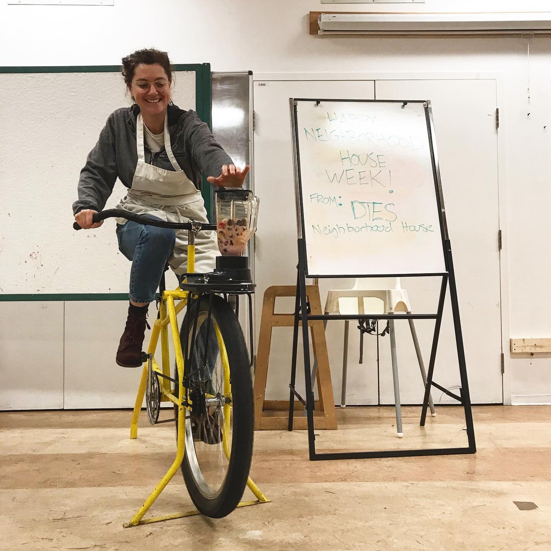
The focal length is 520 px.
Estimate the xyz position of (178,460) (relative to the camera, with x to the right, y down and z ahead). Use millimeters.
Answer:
(-271, 516, 1465)

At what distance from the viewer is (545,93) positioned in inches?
119

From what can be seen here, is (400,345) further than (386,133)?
Yes

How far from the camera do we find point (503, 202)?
2982mm

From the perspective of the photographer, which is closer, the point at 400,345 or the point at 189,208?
the point at 189,208

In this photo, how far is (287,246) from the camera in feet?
9.68

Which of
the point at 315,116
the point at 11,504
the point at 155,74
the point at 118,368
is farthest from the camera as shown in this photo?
the point at 118,368

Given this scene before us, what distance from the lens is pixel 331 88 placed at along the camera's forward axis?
296 centimetres

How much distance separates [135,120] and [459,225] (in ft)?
6.15

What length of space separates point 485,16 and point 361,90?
79cm

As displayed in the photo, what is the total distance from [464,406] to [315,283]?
0.91 meters

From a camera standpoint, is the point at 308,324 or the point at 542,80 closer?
the point at 308,324

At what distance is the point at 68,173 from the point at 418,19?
2089 mm

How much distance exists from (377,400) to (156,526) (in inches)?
69.0

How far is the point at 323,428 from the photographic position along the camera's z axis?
8.04 ft

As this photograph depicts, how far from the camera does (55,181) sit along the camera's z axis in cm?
277

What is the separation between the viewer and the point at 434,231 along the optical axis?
2.31m

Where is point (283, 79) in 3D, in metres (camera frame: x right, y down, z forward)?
(0.04, -1.11, 2.96)

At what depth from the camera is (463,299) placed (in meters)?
2.96

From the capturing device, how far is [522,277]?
300 cm

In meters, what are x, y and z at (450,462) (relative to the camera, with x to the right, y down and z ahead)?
(0.66, 0.70, 1.98)

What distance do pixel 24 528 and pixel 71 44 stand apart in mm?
2566

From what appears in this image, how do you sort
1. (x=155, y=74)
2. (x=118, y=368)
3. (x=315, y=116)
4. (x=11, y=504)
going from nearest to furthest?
(x=11, y=504) → (x=155, y=74) → (x=315, y=116) → (x=118, y=368)
